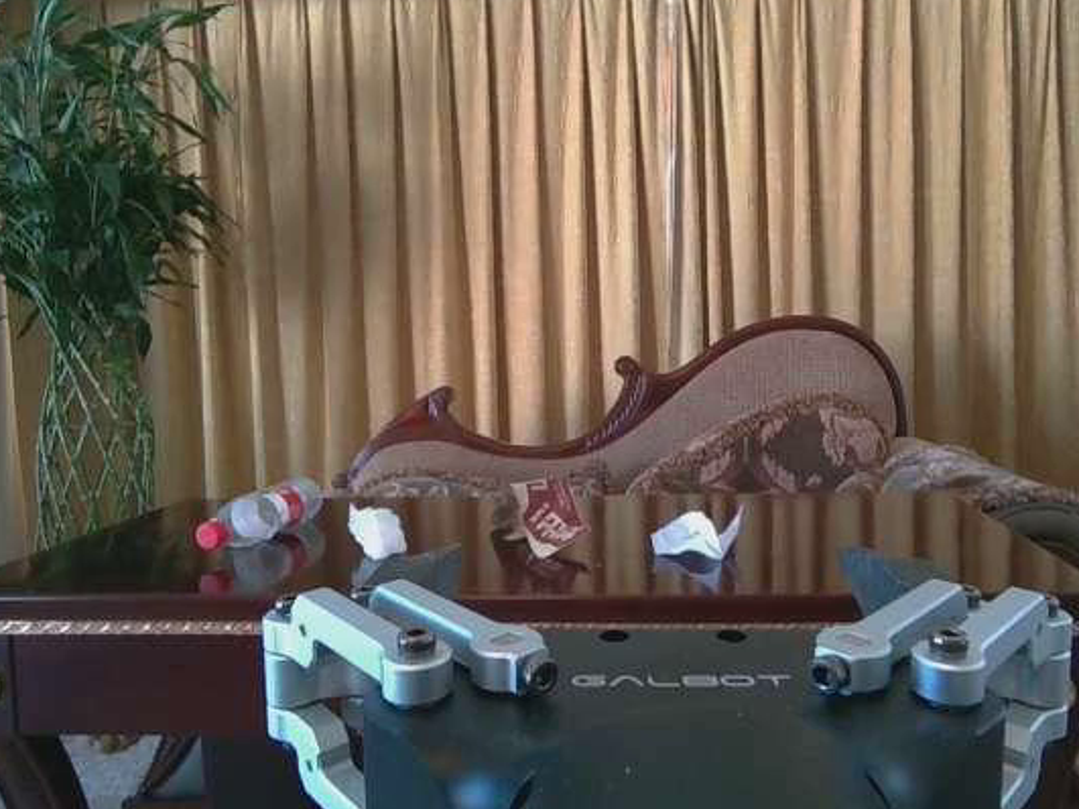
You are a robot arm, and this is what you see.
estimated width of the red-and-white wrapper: 73 mm.
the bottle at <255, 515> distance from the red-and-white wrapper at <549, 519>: 357 mm.
